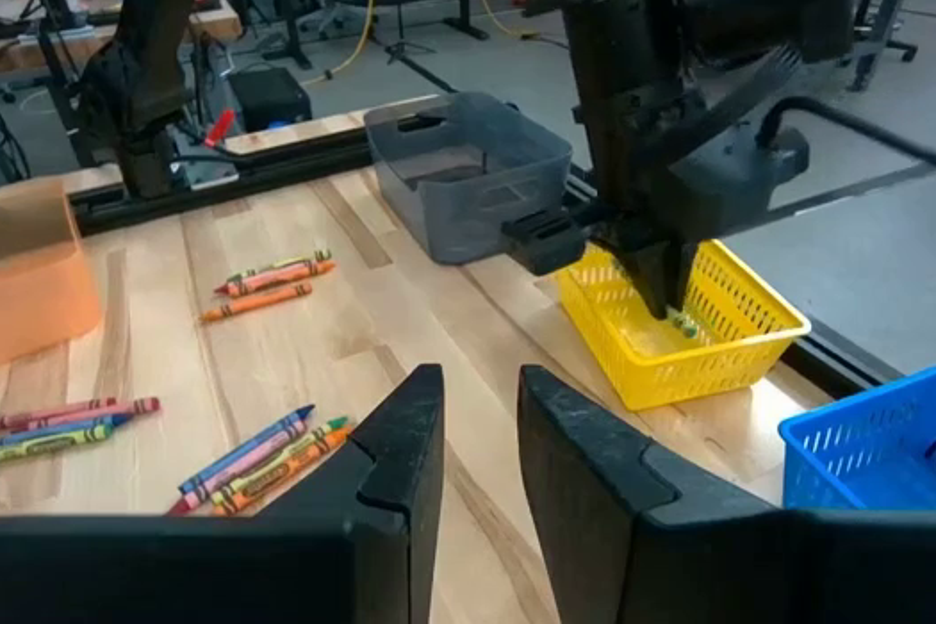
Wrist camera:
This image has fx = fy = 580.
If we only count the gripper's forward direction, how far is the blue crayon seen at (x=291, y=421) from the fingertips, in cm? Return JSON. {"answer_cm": 21.7}
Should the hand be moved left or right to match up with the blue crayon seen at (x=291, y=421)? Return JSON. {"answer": "left"}
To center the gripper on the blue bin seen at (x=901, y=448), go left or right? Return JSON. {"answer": "right"}
